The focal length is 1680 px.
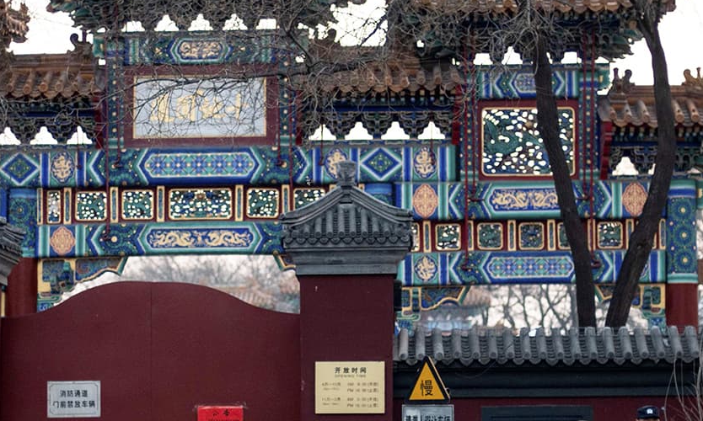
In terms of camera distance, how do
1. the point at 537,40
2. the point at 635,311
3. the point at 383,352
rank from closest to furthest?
1. the point at 383,352
2. the point at 537,40
3. the point at 635,311

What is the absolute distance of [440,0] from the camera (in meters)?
21.0

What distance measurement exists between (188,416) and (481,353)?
117 inches

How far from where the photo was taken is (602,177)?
877 inches

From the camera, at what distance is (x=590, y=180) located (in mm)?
22205

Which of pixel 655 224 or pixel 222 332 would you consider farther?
pixel 655 224

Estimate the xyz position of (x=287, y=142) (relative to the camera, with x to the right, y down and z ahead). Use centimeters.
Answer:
(-85, -90, 2223)

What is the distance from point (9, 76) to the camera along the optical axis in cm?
2234

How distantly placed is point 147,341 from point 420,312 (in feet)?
21.9

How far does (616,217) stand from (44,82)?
7.77 meters

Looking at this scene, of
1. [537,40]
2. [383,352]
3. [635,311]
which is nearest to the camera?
[383,352]

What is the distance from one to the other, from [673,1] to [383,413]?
24.5 ft

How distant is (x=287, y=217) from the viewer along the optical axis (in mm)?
16632

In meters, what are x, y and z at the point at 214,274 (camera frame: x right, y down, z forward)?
(-6.05, 2.85, 74.15)

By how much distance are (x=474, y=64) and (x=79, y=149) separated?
17.5ft

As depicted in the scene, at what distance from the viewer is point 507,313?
58.8 m

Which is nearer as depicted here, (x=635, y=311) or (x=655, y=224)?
(x=655, y=224)

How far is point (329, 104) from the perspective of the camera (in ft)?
70.2

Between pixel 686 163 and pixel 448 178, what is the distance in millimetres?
3181

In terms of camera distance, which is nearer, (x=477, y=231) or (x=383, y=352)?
(x=383, y=352)

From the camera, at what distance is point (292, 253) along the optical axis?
16.3m

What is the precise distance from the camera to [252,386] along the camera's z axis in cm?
1644

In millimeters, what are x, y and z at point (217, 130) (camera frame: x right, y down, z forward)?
(-1781, -1066, 22269)
